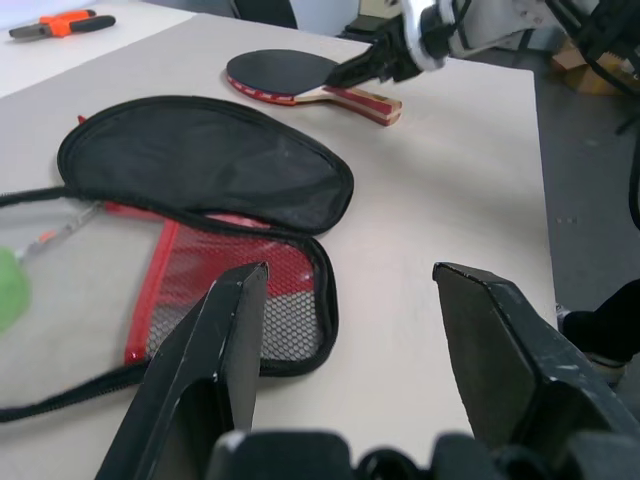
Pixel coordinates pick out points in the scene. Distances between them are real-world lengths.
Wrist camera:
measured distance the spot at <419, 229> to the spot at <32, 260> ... 0.286 m
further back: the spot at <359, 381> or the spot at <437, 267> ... the spot at <359, 381>
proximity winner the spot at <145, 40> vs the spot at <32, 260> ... the spot at <32, 260>
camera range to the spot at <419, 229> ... 0.321 m
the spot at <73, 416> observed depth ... 0.200 m
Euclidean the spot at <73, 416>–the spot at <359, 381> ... 0.150 m
